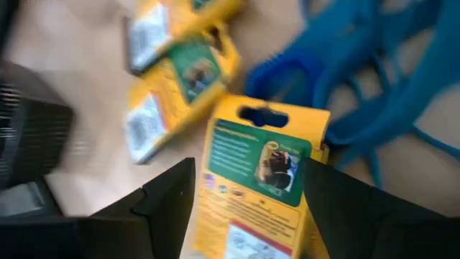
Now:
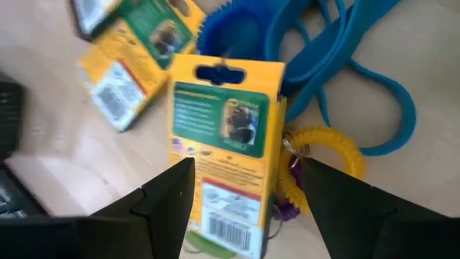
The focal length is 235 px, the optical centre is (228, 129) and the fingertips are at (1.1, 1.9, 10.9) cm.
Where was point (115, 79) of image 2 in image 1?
[145, 110]
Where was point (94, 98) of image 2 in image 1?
[125, 126]
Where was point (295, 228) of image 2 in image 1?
out of view
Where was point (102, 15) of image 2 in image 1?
[154, 54]
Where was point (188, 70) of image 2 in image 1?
[232, 109]
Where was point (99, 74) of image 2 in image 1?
[135, 104]
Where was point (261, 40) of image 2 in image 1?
[310, 91]
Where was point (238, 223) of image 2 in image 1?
out of view
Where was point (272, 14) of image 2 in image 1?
[323, 67]
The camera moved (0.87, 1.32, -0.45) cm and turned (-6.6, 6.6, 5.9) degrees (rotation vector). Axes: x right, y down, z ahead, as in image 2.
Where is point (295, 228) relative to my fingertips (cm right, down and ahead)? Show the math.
Same point in image 1: out of view, so can't triangulate
Depth ≈ 15.4 cm
Right of the camera = (x - centre x) · depth / focal length = (295 - 228) · 15.4 / 235 = 4.4 cm
Down from the camera = (y - centre y) · depth / focal length = (228 - 129) · 15.4 / 235 = 6.5 cm
Offset = (right, down, depth) - fingertips = (4.4, 6.5, 15.4) - (1.1, 1.9, 10.9) = (3.3, 4.6, 4.5) cm
Would the fingertips close on that exact spot? no
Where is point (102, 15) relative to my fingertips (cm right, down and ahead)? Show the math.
Same point in image 1: (154, 54)
Lens distortion: small, but there's too little parallax to triangulate reliably
Depth ≈ 16.3 cm
Right of the camera ≈ -8.9 cm
Down from the camera ≈ -8.0 cm
Offset = (right, down, depth) - fingertips = (-8.9, -8.0, 16.3) - (1.1, 1.9, 10.9) = (-10.0, -9.9, 5.4) cm
Would the fingertips close on that exact spot? no
